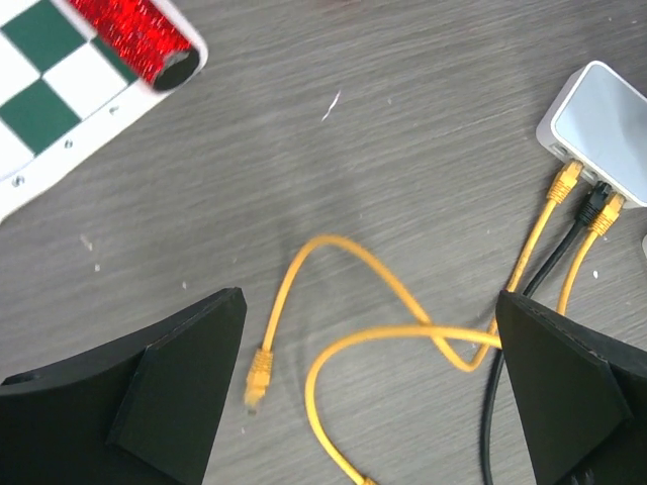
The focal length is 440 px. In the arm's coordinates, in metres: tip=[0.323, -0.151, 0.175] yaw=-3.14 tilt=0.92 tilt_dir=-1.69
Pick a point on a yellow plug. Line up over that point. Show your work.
Yellow plug: at (262, 363)
Spot straight below the gripper: (335, 278)
Error right in the image ≈ -0.049 m
Error up in the image ≈ -0.056 m
Image right, in the arm's axes = (cos(yaw), sin(yaw)) = (cos(-3.14), sin(-3.14)) = (-1.000, -0.002)
Image up, in the arm's axes = (-sin(yaw), cos(yaw)) = (0.002, -1.000)
Move = error right × image right + error up × image up = -0.049 × (-1.000, -0.002) + (-0.056) × (0.002, -1.000) = (0.049, 0.056) m
New position = tip + move = (0.323, -0.151) + (0.049, 0.056) = (0.372, -0.095) m
Distance to move = √(0.049² + 0.056²) = 0.074 m
Lined up before moving (within 0.02 m)? 0.074 ≥ 0.02, so no
